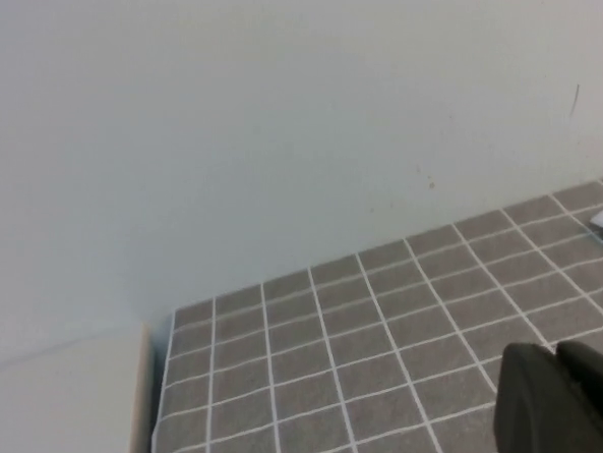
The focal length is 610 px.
Q: does the spot at [458, 325] exceed 40 inches in distance from the camera
Format: JSON
A: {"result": false}
Q: i need the depth for the spot at [550, 129]
Use inches. Roughly is fine. Format: JSON
A: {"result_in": 24}
Q: How distant is the spot at [491, 63] from the spot at [447, 171]? Use inches. Roughly is fine. Format: JSON
A: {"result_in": 4}
Q: Need depth of the spot at [447, 171] from the camera. Use inches. Roughly is fine. Format: JSON
A: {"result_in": 24}
